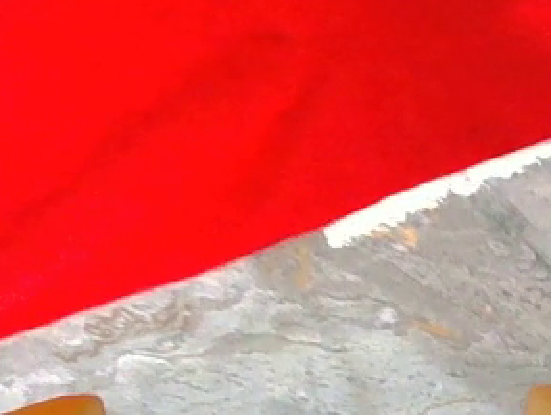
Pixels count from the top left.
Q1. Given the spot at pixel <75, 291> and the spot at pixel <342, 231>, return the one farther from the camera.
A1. The spot at pixel <75, 291>.

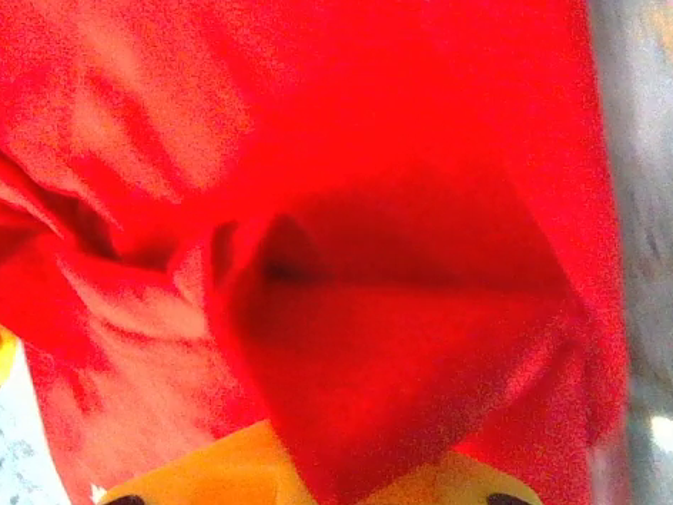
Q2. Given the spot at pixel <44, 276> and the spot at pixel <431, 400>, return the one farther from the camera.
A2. The spot at pixel <44, 276>.

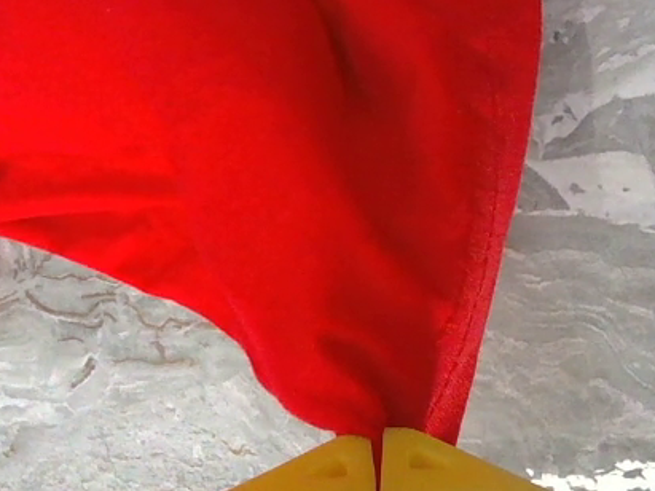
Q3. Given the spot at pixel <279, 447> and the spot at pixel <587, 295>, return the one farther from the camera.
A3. The spot at pixel <279, 447>.

